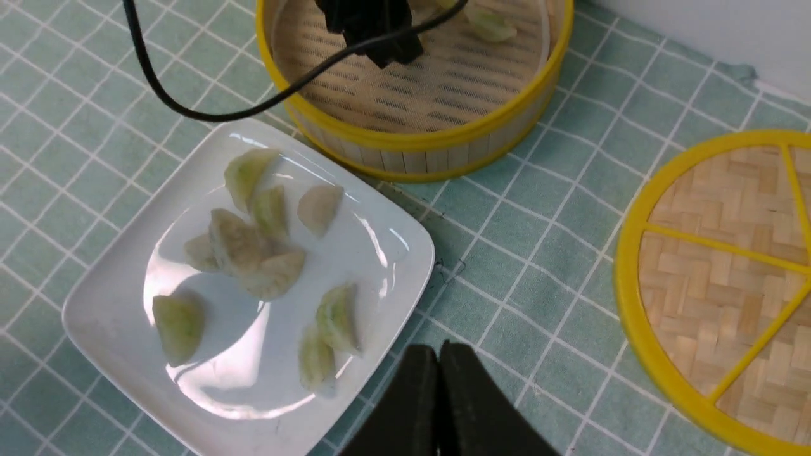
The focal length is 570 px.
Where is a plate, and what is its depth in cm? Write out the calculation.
Location: (393, 253)
Edges: (153, 420), (351, 174)
Span in the image = sqrt((351 - 153)^2 + (420 - 174)^2) = 316 px
True span ≈ 24.5 cm
Distance = focal length * true span / span in the image = 570 * 24.5 / 316 = 44.2 cm
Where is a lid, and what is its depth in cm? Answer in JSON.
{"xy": [728, 266], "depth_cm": 42.6}
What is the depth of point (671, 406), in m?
0.42
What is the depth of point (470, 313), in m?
0.46
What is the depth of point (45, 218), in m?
0.52
